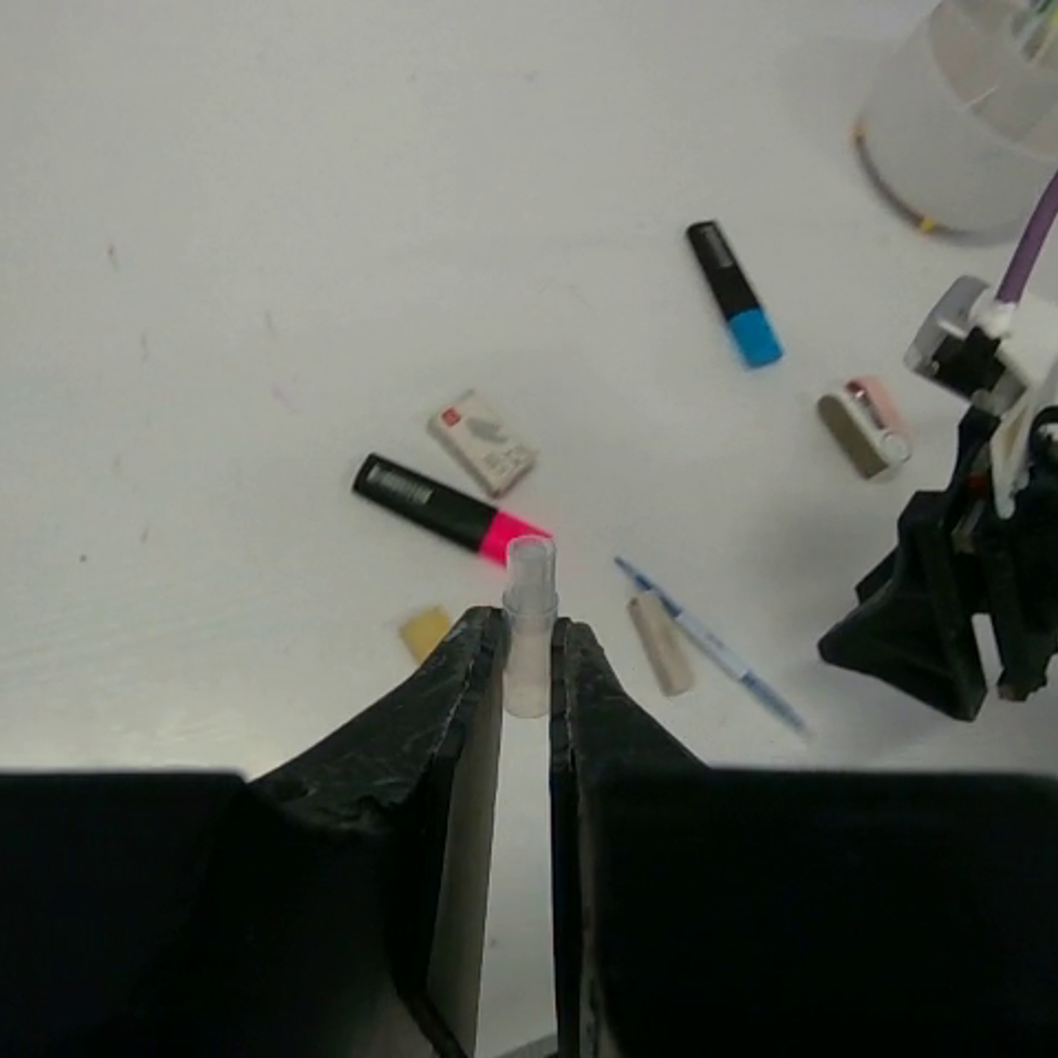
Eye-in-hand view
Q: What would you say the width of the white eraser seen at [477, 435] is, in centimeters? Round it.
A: 3 cm
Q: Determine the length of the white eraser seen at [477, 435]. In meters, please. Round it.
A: 0.06 m
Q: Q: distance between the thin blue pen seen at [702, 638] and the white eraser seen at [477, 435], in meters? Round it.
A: 0.16 m
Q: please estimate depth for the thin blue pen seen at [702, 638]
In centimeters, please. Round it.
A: 47 cm
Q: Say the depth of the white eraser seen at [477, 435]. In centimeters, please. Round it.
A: 46 cm
